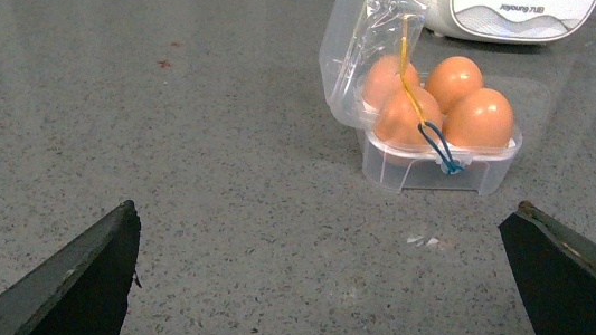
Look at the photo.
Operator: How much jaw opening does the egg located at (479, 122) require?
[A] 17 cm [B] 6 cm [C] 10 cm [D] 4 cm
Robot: D
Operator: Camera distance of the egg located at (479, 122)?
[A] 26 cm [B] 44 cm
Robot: A
